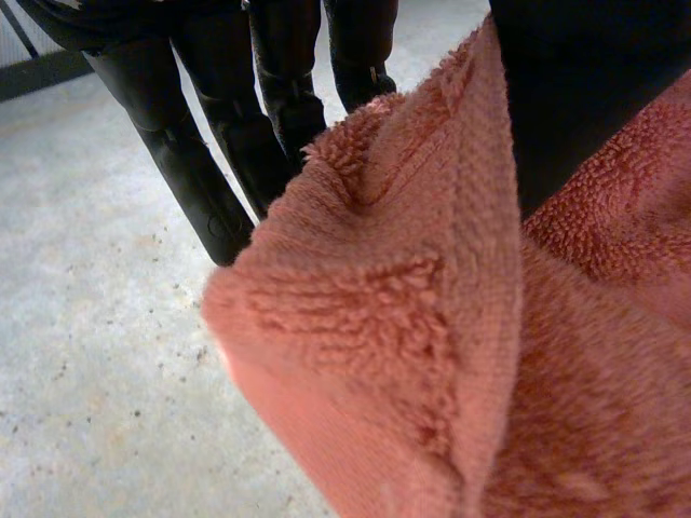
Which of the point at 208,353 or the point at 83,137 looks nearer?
the point at 208,353

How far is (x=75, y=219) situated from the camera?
2.658 ft

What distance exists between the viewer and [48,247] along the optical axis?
0.768 metres

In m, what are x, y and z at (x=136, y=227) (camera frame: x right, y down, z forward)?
(-0.387, -0.066, 0.778)

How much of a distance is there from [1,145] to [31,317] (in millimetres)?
626

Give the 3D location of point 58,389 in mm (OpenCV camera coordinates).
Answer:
(-395, 174, 577)

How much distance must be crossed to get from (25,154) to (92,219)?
36.7cm

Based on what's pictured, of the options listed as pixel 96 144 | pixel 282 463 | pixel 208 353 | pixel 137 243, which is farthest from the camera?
pixel 96 144

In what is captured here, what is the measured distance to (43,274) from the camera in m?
0.724

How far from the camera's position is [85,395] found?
567 mm

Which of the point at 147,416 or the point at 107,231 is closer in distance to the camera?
the point at 147,416

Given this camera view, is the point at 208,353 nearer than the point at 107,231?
Yes

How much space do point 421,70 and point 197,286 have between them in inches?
29.21

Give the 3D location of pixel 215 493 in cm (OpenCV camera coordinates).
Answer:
(-14.8, 26.2, 47.5)

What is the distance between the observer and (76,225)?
80.0 cm

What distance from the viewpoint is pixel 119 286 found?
0.686 meters

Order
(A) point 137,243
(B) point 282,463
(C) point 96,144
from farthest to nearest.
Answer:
(C) point 96,144 > (A) point 137,243 > (B) point 282,463

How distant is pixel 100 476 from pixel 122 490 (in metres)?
0.036

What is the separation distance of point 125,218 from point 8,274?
21.3cm

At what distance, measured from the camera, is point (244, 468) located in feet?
1.609

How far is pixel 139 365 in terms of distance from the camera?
0.589m

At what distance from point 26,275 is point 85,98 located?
0.637 m

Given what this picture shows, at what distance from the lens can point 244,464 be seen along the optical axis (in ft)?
1.617
